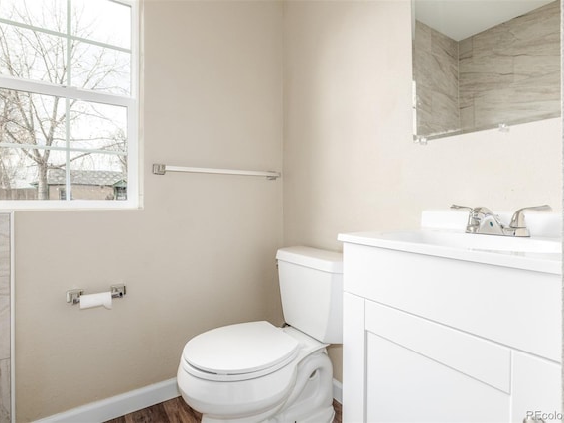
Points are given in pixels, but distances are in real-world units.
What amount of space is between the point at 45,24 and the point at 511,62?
187 cm

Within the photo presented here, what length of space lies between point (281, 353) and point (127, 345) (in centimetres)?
80

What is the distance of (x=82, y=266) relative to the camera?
142cm

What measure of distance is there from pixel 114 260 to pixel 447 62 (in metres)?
1.61

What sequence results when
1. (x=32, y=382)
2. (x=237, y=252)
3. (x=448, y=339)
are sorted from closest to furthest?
(x=448, y=339) < (x=32, y=382) < (x=237, y=252)

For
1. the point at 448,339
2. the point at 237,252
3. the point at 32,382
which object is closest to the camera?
the point at 448,339

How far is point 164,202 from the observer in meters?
1.62

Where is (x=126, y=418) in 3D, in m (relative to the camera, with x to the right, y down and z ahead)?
(-0.72, 0.95, 1.48)

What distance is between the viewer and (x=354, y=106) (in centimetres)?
154

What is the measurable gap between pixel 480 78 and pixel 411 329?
2.90 feet

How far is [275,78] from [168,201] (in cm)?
100

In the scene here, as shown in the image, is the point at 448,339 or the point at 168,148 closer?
the point at 448,339

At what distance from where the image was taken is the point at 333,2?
1.64 metres

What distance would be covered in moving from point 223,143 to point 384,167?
88 centimetres

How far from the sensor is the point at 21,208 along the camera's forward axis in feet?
4.48

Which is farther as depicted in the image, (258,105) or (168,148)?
(258,105)

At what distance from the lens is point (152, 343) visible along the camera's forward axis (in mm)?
1602

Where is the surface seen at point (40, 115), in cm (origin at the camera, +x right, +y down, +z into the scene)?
(-108, -43, 142)

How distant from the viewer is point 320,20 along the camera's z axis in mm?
1722

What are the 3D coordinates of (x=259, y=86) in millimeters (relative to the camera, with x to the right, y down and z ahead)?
(-135, -741, 1941)

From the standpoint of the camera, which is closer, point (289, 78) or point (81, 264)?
point (81, 264)

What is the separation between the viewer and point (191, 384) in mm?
1124

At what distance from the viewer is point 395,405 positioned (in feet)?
2.94
